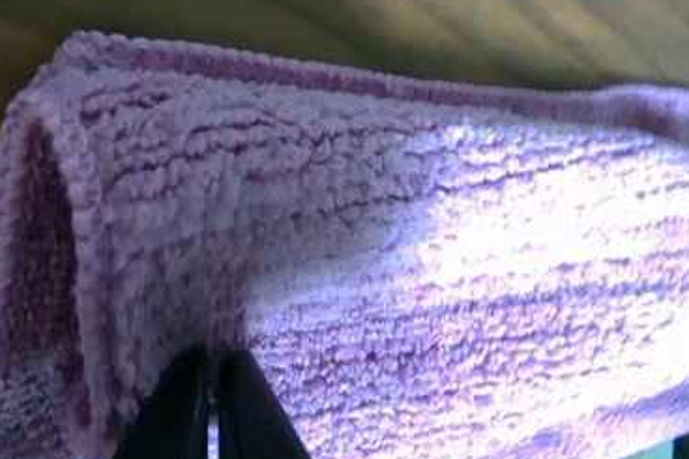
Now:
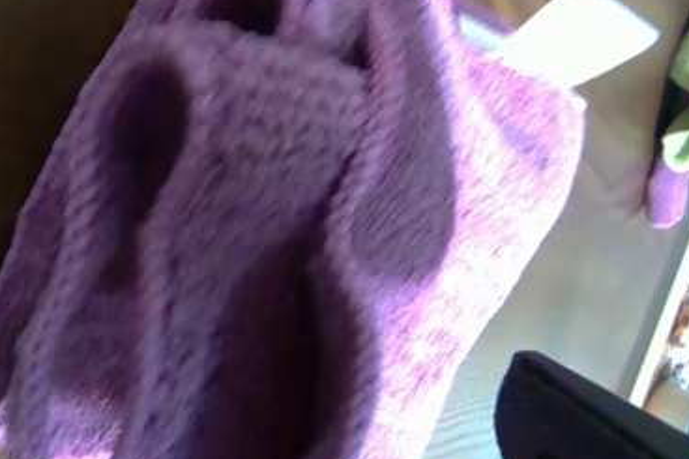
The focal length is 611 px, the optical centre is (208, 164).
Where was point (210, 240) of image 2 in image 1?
moved
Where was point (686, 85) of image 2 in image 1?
out of view
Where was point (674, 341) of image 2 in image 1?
out of view
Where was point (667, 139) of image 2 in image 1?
out of view
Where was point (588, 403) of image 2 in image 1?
on the gripper
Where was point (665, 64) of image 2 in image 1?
out of view
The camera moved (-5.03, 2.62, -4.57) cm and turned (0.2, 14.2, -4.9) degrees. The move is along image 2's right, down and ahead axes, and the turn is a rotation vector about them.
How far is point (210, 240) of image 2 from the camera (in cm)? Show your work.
Match in image 1: it moved, so can't triangulate
Depth ~ 7.3 cm
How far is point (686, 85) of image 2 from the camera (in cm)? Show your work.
Match in image 1: out of view, so can't triangulate
Depth ~ 44.4 cm
